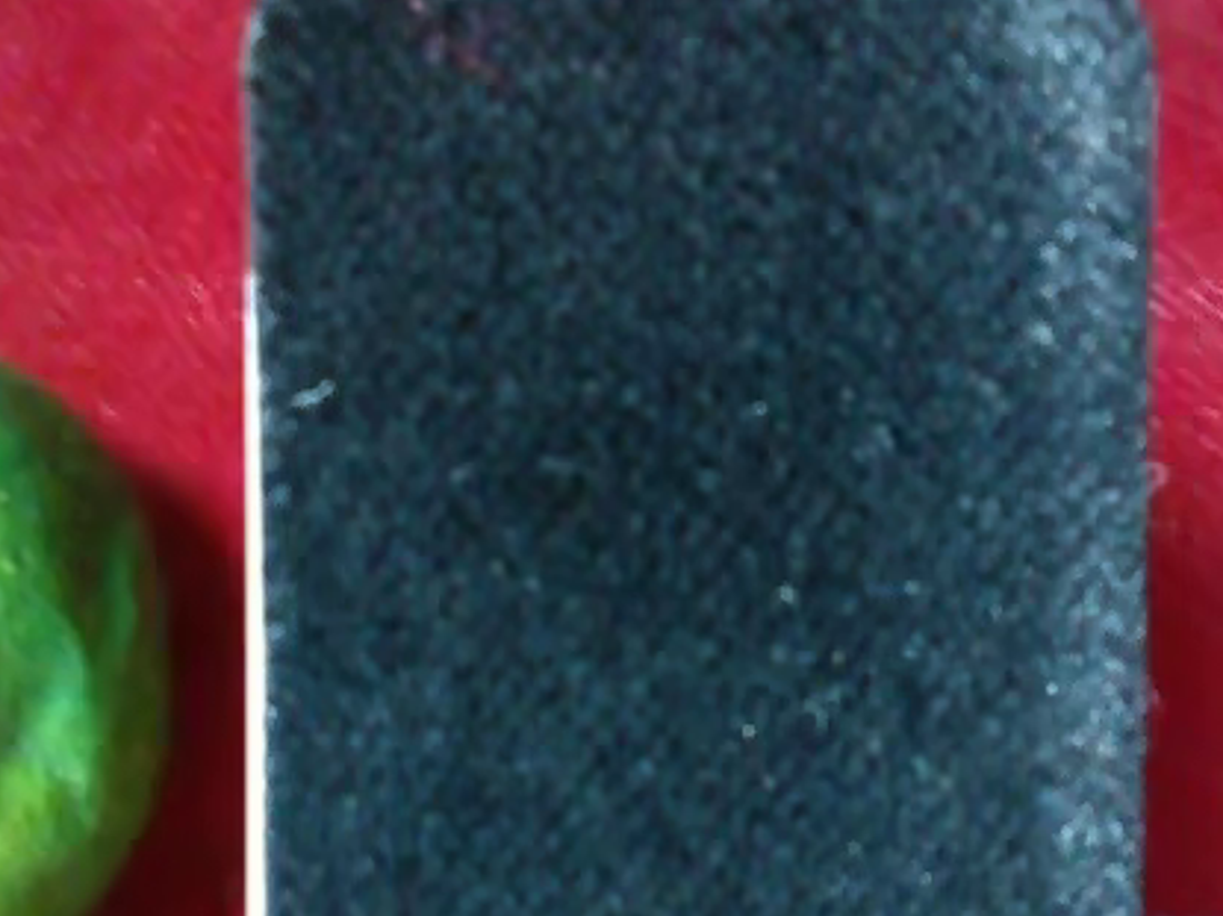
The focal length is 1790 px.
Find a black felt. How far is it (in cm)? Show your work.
Pixel: (702, 234)
Opposite edges: (266, 603), (1141, 603)
Size in the image = 1141 - 266 = 875 px
True size ≈ 4.8 cm
Depth = focal length · true size / size in the image = 1790 · 4.8 / 875 = 9.8 cm
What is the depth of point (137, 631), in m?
0.20
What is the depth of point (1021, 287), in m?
0.10
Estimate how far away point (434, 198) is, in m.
0.10
